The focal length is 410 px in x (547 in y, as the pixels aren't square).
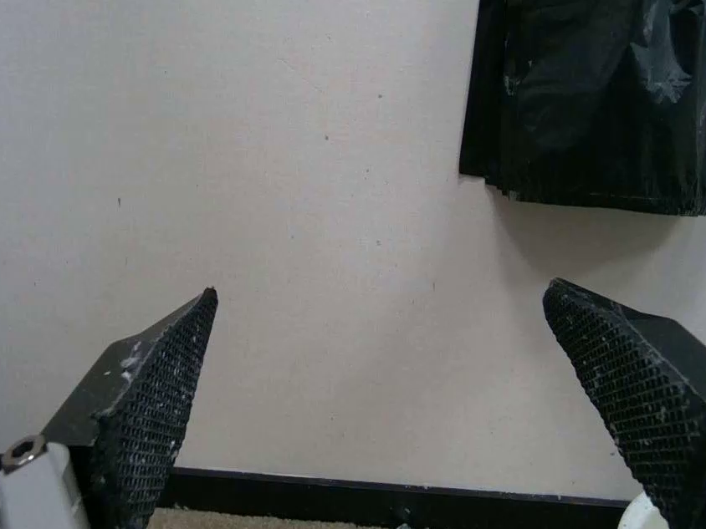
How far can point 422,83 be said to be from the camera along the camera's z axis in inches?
18.72

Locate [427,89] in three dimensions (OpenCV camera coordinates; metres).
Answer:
(0.087, -0.153, 0.476)

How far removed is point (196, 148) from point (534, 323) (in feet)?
1.512

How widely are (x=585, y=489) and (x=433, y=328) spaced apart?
0.301 m

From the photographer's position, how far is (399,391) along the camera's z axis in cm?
56.7

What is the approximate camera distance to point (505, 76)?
0.454 meters

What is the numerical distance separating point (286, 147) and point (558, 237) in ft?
1.142

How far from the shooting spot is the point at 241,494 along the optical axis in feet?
1.963

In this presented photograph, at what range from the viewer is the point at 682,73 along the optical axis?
379 millimetres

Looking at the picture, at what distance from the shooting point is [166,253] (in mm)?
526

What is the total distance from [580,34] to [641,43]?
2.03 inches

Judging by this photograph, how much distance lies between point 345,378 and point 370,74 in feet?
0.974

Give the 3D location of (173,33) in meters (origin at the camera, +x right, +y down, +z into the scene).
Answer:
(-0.206, -0.199, 0.466)

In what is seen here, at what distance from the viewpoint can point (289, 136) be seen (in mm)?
491

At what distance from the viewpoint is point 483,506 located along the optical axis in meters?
0.602

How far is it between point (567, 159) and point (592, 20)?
0.100 metres

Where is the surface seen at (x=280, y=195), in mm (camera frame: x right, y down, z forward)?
(-89, -63, 507)

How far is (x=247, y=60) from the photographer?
1.547 feet
